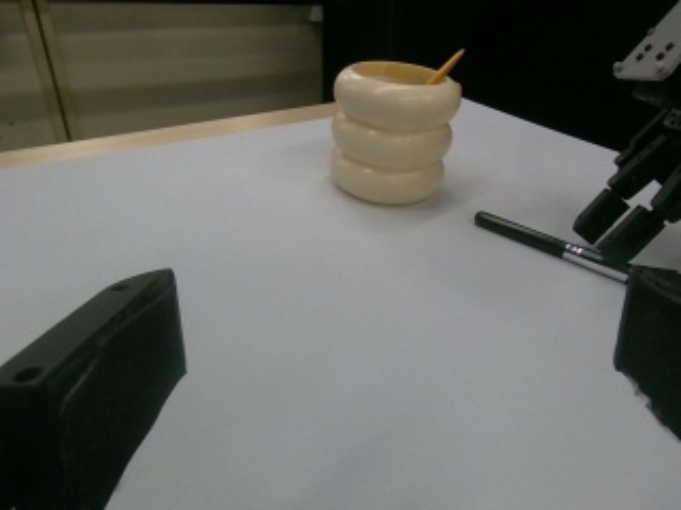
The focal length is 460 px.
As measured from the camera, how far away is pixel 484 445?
0.674ft

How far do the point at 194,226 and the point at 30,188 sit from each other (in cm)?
14.2

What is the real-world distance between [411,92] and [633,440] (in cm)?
25.7

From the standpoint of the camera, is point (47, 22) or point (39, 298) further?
point (47, 22)

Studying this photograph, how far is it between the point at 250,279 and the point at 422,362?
0.390 ft

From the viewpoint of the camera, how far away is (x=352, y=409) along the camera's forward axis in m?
0.22

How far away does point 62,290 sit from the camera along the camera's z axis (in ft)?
0.89

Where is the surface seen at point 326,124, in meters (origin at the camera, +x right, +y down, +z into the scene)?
(-0.016, -0.156, 0.552)

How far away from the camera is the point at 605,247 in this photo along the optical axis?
0.32 meters

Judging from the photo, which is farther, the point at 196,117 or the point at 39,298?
the point at 196,117

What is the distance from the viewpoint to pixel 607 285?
317mm

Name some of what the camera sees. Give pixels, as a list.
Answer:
- orange stick (445, 66)

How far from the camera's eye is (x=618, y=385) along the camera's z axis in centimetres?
24.0

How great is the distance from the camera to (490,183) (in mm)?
445

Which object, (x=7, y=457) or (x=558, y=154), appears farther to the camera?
(x=558, y=154)

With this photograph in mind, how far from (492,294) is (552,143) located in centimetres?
34.8

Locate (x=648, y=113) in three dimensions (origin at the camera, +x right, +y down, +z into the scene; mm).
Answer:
(602, -277, 880)

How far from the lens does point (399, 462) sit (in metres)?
0.20
